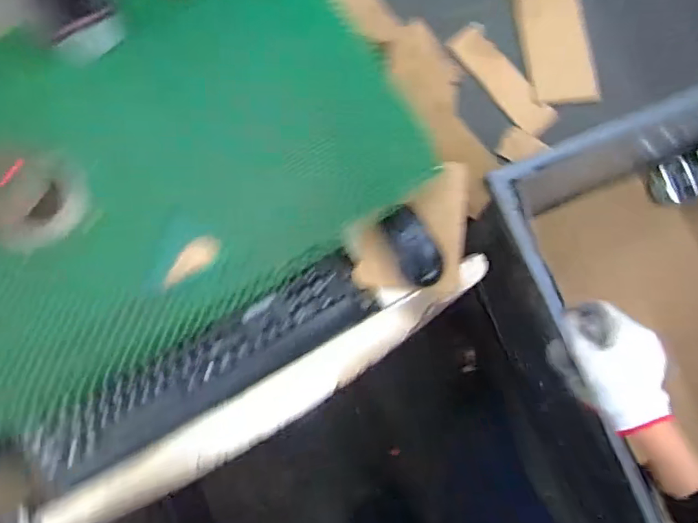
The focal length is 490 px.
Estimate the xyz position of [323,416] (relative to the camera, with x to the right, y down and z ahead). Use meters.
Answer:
(-0.057, 0.429, 1.403)

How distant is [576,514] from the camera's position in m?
1.065

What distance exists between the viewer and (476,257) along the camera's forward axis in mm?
650

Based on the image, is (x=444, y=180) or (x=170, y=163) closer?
(x=444, y=180)

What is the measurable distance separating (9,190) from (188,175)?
0.203 meters

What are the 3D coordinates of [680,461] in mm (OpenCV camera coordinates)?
(305, 184, 421)

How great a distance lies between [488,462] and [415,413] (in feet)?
0.742

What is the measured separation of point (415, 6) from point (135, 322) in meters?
1.975

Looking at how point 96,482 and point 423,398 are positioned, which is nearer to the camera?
point 96,482

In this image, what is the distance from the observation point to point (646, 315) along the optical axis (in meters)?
1.303

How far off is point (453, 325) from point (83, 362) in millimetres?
863

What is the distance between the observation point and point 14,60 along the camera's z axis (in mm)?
664

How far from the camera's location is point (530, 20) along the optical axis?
4.800ft

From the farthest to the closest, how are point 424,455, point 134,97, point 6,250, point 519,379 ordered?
point 424,455 → point 519,379 → point 134,97 → point 6,250

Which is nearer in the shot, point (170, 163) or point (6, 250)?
point (6, 250)

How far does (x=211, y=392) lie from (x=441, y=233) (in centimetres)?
36.1

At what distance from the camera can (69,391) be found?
0.673m

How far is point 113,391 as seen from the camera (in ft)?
2.223

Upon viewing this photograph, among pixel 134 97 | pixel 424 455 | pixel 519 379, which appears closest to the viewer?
pixel 134 97

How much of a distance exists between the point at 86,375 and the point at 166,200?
24.7 centimetres

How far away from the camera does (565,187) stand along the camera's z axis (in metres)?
1.332

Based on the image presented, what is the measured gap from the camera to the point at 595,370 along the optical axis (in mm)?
469

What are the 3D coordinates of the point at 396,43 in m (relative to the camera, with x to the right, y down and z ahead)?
(0.126, -0.539, 1.202)
